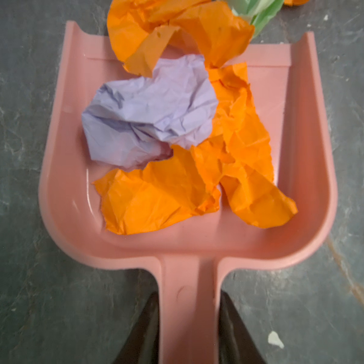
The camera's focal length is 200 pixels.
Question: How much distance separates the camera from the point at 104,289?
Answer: Roughly 0.120 metres

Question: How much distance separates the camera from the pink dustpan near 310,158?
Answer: Roughly 0.105 metres

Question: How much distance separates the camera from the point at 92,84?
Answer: Roughly 0.127 metres

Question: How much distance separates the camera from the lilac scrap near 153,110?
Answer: Roughly 0.097 metres

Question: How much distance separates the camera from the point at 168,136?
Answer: Roughly 0.097 metres

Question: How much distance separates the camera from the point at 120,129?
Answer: Roughly 0.105 metres

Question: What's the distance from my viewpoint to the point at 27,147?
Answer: Roughly 0.128 metres

